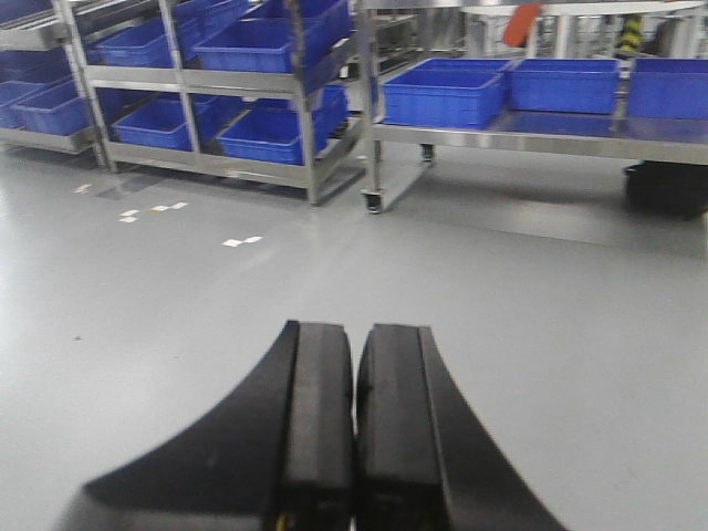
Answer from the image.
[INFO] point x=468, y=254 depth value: 1.98 m
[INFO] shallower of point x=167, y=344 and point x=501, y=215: point x=167, y=344
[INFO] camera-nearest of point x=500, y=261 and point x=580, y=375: point x=580, y=375
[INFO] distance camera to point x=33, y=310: 1.90 m
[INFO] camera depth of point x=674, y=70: 1.90 m
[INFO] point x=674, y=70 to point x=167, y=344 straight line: 1.91 m
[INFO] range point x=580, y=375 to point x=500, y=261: 0.58 m
